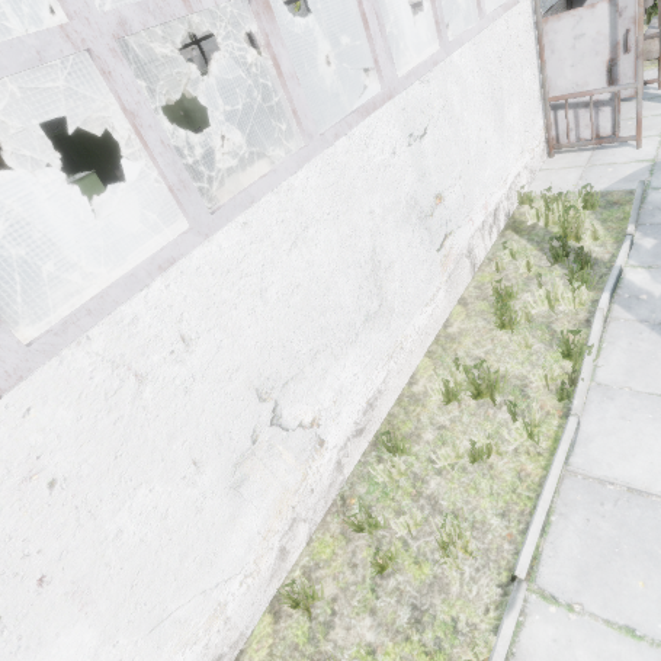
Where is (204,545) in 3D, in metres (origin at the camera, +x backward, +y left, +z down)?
(-3.35, 0.86, 1.48)

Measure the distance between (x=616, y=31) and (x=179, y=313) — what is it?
8302 millimetres

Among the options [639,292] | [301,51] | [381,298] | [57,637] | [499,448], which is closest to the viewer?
[57,637]

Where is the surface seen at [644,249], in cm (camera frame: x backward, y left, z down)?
(-551, -391, -102)

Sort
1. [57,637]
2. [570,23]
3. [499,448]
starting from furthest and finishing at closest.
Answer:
[570,23] → [499,448] → [57,637]

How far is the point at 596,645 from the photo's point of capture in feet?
9.54

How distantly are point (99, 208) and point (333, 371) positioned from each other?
6907 millimetres

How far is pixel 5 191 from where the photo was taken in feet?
25.3

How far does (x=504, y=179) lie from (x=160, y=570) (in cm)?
660

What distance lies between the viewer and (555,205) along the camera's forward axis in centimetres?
654

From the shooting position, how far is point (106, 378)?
269 cm

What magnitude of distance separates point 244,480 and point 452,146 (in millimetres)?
4421

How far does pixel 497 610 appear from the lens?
10.7ft

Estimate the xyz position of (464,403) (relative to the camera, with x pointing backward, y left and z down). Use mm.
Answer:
(-4739, -1385, 736)

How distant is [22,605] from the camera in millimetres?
2519

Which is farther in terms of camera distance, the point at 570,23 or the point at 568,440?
the point at 570,23

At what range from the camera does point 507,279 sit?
19.8 feet

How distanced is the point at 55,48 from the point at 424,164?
3669 mm

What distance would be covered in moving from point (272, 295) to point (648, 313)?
13.1 ft

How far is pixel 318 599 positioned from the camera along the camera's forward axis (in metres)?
3.77

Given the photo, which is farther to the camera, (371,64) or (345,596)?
(371,64)

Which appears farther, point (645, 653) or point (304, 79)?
point (304, 79)

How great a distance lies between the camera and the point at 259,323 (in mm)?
3484
